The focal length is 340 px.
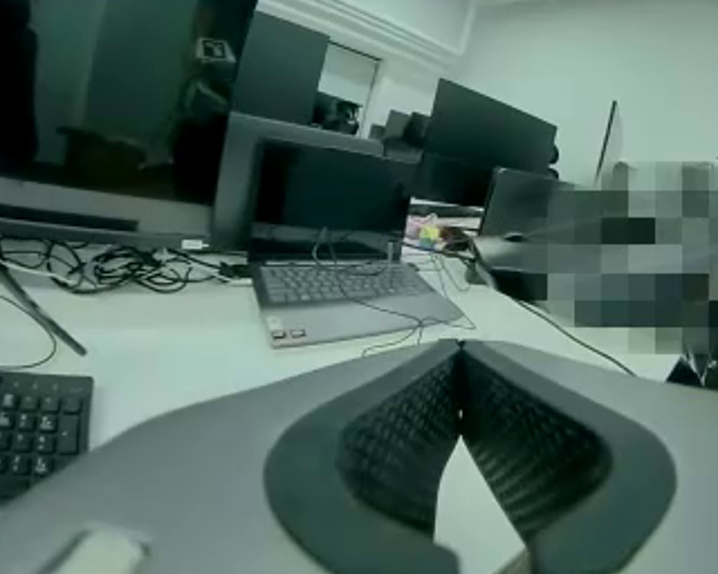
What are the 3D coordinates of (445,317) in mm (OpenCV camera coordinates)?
(138, 53, 559)

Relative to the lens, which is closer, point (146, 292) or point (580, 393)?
point (580, 393)

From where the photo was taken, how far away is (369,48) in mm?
2970

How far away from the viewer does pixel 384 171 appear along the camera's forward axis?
627mm

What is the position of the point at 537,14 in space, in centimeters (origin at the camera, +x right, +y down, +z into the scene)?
(166.4, -264.6, 228.3)

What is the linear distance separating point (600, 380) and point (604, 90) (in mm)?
3164

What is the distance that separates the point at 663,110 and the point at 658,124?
11.9 centimetres

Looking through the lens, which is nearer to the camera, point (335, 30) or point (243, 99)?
point (243, 99)

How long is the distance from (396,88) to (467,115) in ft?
9.930

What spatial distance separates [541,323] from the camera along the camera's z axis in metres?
0.580

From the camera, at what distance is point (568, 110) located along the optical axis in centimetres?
230.1

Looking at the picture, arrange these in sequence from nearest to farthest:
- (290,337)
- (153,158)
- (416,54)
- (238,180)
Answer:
(153,158) → (290,337) → (238,180) → (416,54)

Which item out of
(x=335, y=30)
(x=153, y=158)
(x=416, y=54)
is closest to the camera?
(x=153, y=158)

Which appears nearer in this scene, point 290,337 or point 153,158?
point 153,158

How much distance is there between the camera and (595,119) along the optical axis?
83.45 inches

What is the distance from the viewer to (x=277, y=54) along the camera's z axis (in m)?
0.614

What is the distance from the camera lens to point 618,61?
71.38 inches

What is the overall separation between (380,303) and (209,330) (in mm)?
252

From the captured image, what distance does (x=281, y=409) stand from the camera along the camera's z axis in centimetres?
7.8

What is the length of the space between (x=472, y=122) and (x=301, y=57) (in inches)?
21.08

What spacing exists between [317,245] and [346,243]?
2.29 inches

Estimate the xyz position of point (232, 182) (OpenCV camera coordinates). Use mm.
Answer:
(-215, -161, 551)

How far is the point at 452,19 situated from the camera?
2.840m
